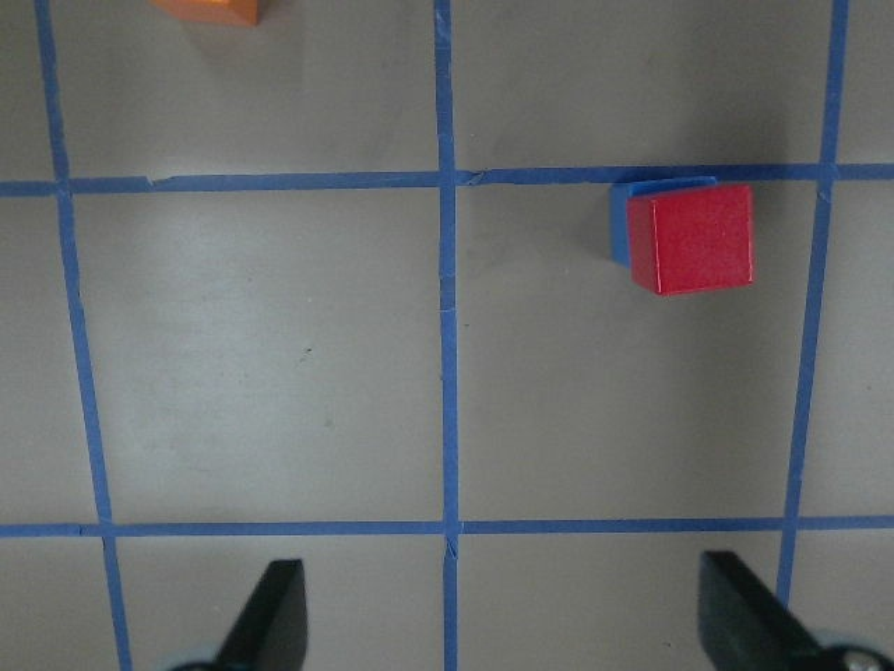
In standard image coordinates, is the x value of the red block at (x=690, y=234) less than half the image width?
(A) no (B) yes
A
To centre the red block at (x=690, y=234) in the photo, should the camera be panned right or left?
(A) left (B) right
B
